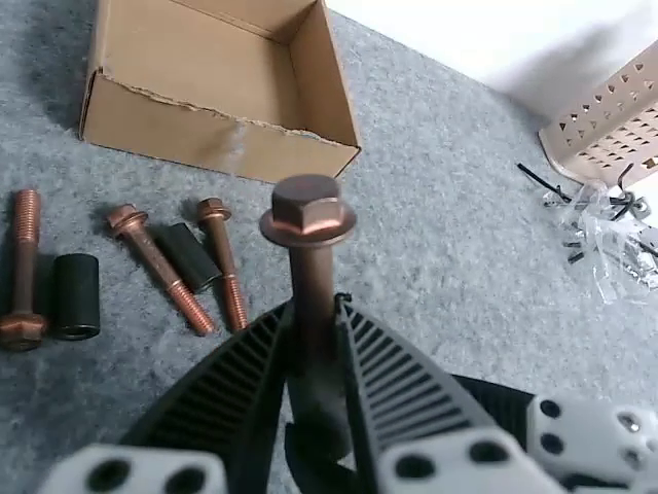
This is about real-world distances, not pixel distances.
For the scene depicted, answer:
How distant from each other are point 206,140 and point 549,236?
1.210ft

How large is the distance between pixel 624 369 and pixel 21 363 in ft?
1.523

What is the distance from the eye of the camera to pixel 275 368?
0.109m

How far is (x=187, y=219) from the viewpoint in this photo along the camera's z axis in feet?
0.839

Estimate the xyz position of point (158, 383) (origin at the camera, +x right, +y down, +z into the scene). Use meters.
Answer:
(-0.076, 0.061, 0.206)

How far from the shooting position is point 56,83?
9.97 inches

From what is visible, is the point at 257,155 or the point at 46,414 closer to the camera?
the point at 46,414

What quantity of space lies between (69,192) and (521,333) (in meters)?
0.327

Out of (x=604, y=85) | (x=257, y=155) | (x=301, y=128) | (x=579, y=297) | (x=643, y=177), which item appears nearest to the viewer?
(x=257, y=155)

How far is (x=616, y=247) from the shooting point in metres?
0.540

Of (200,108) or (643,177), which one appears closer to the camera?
(200,108)

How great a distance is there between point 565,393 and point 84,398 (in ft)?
1.097

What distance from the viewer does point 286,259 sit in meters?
0.278

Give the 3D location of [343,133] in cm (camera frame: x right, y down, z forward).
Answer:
(0.9, -7.4, 30.2)

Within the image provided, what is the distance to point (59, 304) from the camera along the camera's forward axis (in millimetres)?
189

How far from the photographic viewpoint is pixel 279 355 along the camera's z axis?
11.4 centimetres

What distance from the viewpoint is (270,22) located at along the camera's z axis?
362mm

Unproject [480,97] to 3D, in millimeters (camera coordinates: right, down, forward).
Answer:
(179, -178, 555)

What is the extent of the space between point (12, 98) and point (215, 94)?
0.118 meters

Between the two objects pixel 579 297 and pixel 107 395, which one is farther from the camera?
pixel 579 297

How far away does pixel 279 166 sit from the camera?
0.927ft

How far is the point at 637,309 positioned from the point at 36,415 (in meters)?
0.552

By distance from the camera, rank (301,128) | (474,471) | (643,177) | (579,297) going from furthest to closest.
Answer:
(643,177), (579,297), (301,128), (474,471)
